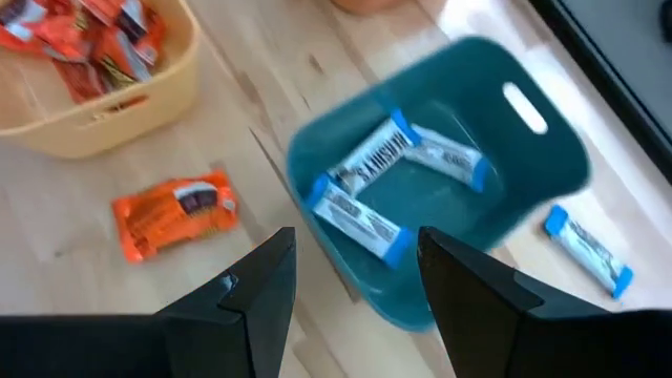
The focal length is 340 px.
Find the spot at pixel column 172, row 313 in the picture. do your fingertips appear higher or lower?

higher

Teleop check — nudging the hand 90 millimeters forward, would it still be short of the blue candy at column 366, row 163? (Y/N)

Y

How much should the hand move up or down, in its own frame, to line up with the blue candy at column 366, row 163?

down: 25 millimeters

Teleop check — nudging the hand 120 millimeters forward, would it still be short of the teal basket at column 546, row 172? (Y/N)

Y

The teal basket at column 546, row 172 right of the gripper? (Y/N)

Y

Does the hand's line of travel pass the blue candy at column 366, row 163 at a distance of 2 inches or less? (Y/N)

Y

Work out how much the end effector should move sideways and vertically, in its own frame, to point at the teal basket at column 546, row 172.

right: 158 millimeters / down: 28 millimeters

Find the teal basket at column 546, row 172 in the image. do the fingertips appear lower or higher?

lower

